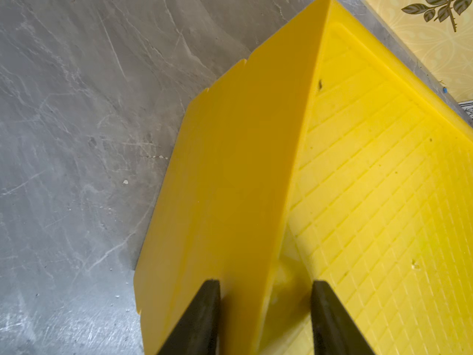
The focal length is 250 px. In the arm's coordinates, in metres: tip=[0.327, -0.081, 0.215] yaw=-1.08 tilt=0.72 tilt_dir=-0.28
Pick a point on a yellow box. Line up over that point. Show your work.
Yellow box: pixel (329, 177)
Going straight down, the gripper lands at: (261, 295)
Error right in the image ≈ 0.029 m
Error up in the image ≈ 0.041 m
Image right, in the arm's axes = (cos(yaw), sin(yaw)) = (cos(-1.08), sin(-1.08)) = (0.471, -0.882)
Image up, in the arm's axes = (-sin(yaw), cos(yaw)) = (0.882, 0.471)
Move = error right × image right + error up × image up = 0.029 × (0.471, -0.882) + 0.041 × (0.882, 0.471) = (0.050, -0.006) m
New position = tip + move = (0.327, -0.081) + (0.050, -0.006) = (0.377, -0.087) m
Length of the move = √(0.050² + (-0.006)²) = 0.050 m
Lined up already (within 0.02 m)? 0.050 ≥ 0.02, so no
